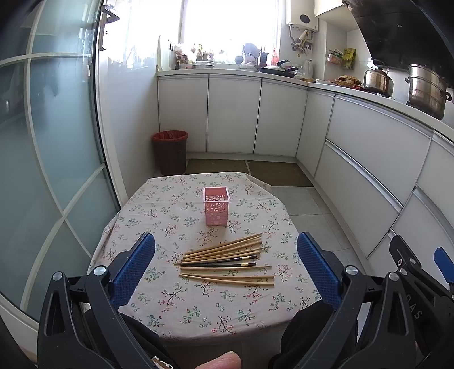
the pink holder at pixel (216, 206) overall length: 12.6 cm
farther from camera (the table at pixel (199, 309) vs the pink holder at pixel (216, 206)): the pink holder
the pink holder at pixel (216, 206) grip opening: 7.1 cm
